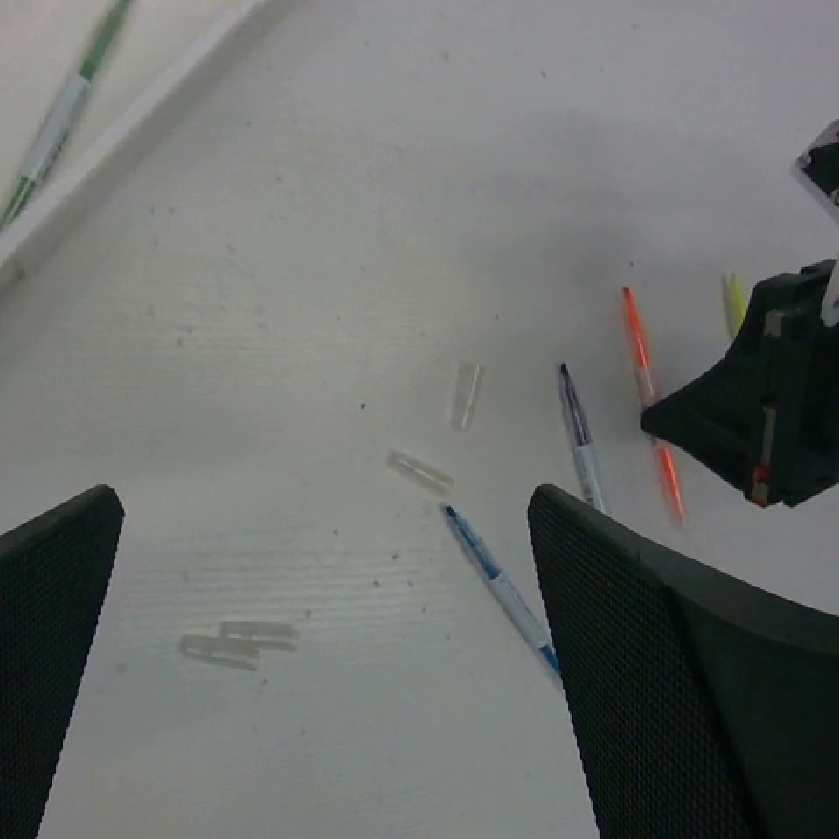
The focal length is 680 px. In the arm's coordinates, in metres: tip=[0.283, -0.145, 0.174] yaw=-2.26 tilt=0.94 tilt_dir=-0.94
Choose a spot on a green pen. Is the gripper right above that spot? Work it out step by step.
Green pen: at (69, 105)
Where the gripper would land: (208, 499)
Error right in the picture ~ -0.063 m
Error up in the picture ~ 0.164 m
Picture right, in the arm's axes = (cos(yaw), sin(yaw)) = (cos(-2.26), sin(-2.26)) = (-0.636, -0.772)
Picture up, in the arm's axes = (-sin(yaw), cos(yaw)) = (0.772, -0.636)
Move = error right * picture right + error up * picture up = -0.063 * (-0.636, -0.772) + 0.164 * (0.772, -0.636) = (0.167, -0.056) m
Goal = tip + move = (0.283, -0.145) + (0.167, -0.056) = (0.450, -0.201) m
Distance to move = sqrt(0.167**2 + (-0.056)**2) = 0.176 m
Lined up (within 0.02 m)? 0.176 >= 0.02, so no
